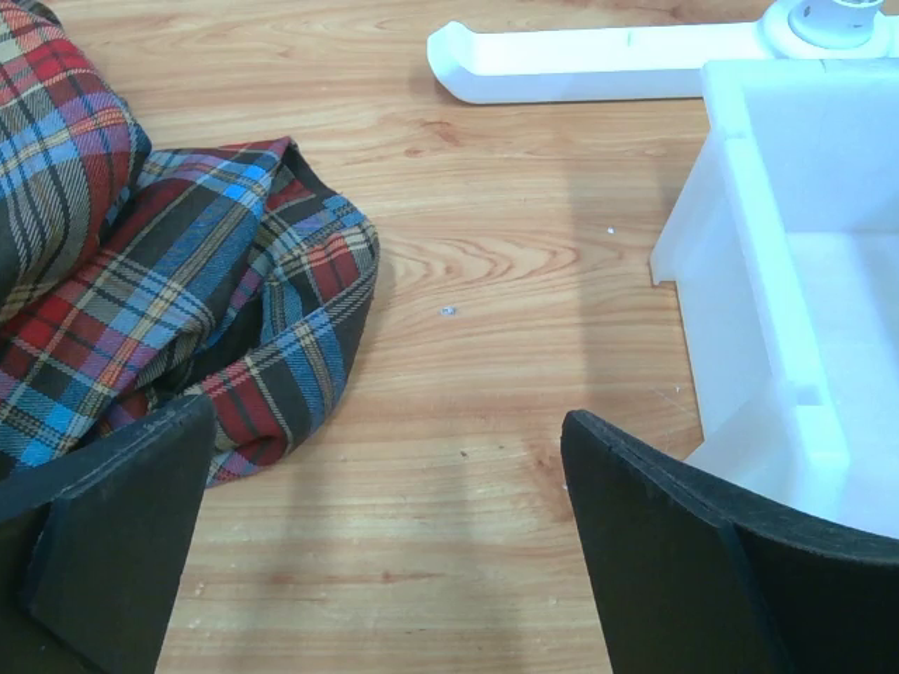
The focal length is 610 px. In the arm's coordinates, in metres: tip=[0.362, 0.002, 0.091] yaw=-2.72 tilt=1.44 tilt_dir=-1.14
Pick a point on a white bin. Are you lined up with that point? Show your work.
White bin: at (816, 249)
Spot straight below the gripper: (410, 512)
Gap right in the image ≈ 0.171 m
Gap up in the image ≈ 0.107 m
Image right, in the arm's axes = (cos(yaw), sin(yaw)) = (cos(-2.72), sin(-2.72)) = (-0.912, -0.409)
Image up, in the arm's axes = (-sin(yaw), cos(yaw)) = (0.409, -0.912)
Move = gap right × image right + gap up × image up = 0.171 × (-0.912, -0.409) + 0.107 × (0.409, -0.912) = (-0.112, -0.168) m
New position = tip + move = (0.362, 0.002) + (-0.112, -0.168) = (0.250, -0.166) m
Length of the move = √((-0.112)² + (-0.168)²) = 0.202 m
Lined up (within 0.02 m)? 0.202 ≥ 0.02, so no
